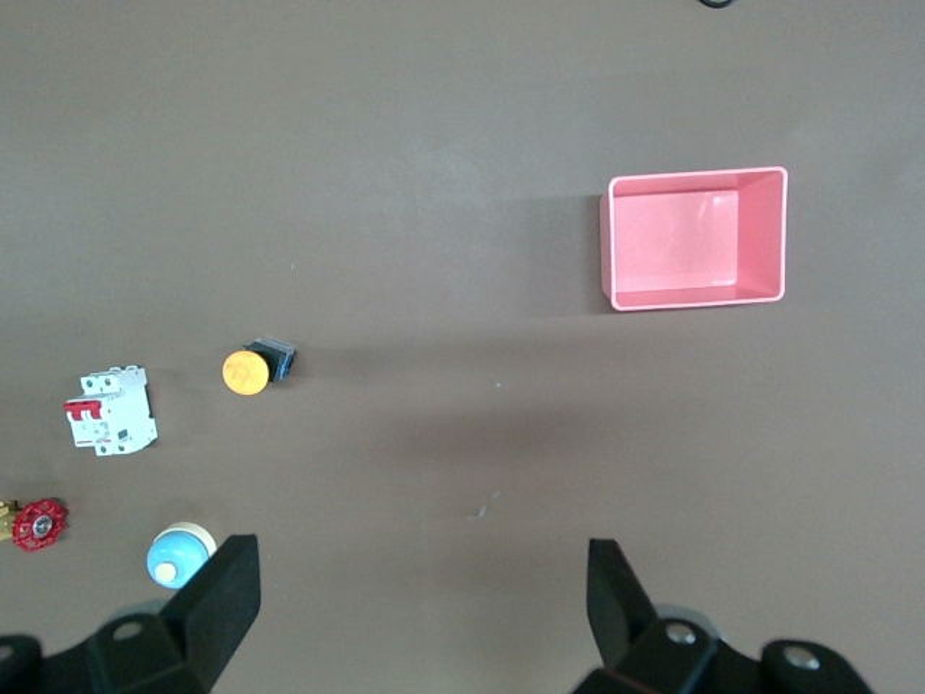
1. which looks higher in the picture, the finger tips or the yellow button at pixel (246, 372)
the yellow button at pixel (246, 372)
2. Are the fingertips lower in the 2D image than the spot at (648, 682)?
no
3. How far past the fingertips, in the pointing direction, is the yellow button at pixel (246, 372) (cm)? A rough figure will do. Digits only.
32
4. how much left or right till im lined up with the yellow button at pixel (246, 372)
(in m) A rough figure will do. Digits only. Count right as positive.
-0.17
